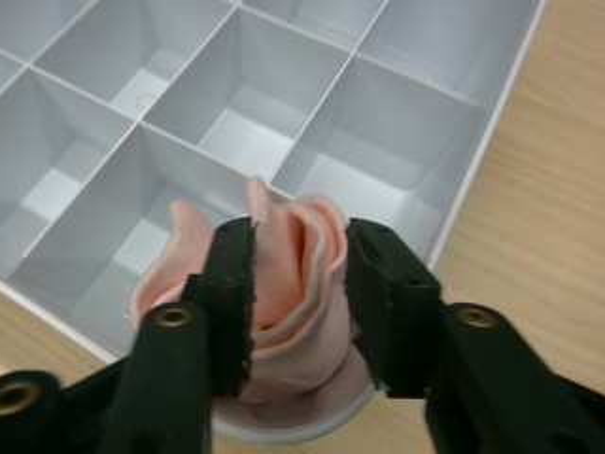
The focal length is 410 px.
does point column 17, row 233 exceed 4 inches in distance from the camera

yes

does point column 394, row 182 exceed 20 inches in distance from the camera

no

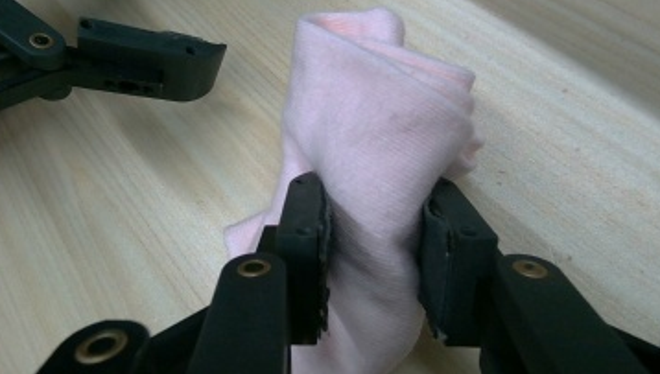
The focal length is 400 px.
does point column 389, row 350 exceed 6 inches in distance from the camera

no

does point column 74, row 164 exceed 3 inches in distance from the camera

yes

